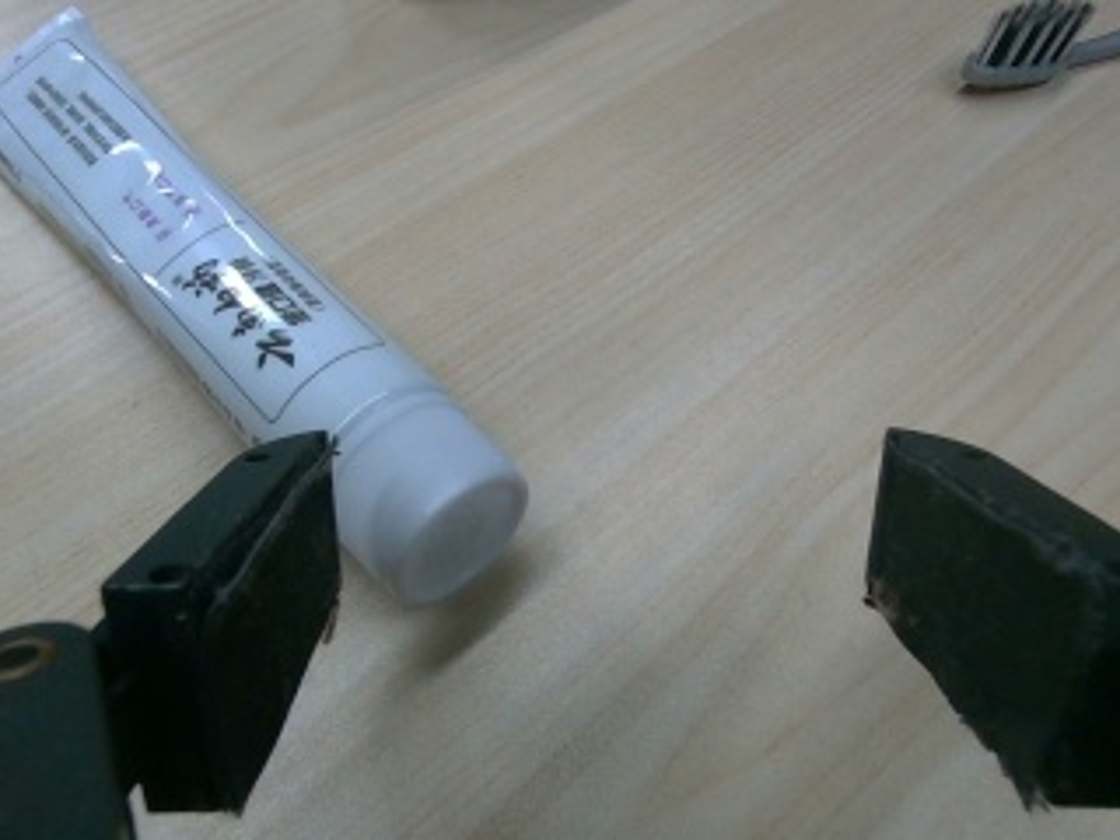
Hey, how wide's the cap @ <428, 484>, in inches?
1.2
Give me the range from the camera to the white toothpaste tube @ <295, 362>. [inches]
4.7
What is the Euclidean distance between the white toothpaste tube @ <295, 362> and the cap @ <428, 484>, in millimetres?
31
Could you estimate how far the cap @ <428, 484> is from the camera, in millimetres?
110
